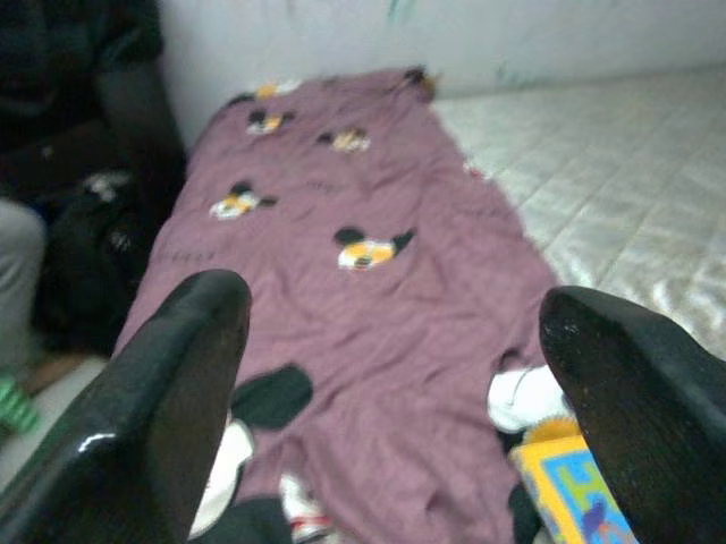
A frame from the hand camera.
Query: Work out how far the surface at (322,202) is from the camera's viewpoint. Give it in inches.
Result: 33.6 inches
Query: Estimate how far the surface at (339,173) lies from the surface at (362,478) in the physical scene. Give it in inches.
Result: 26.7 inches
Query: Point to the blanket.
Result: (339,295)
